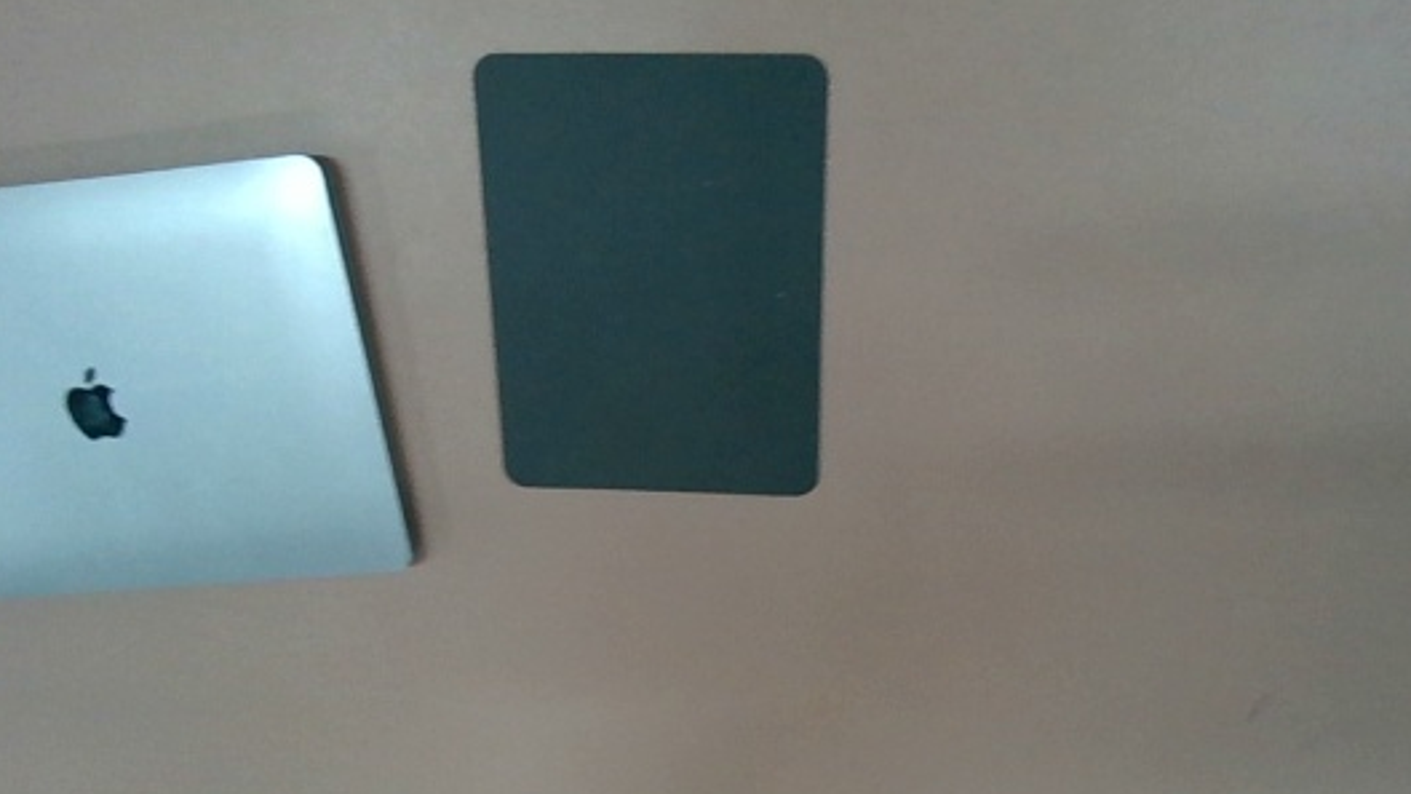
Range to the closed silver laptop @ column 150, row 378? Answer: 52.5 cm
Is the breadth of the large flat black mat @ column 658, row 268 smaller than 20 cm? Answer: yes
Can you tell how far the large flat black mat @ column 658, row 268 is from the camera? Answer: 49.9 cm
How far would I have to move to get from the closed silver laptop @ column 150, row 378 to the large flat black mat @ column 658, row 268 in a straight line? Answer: 26.9 cm
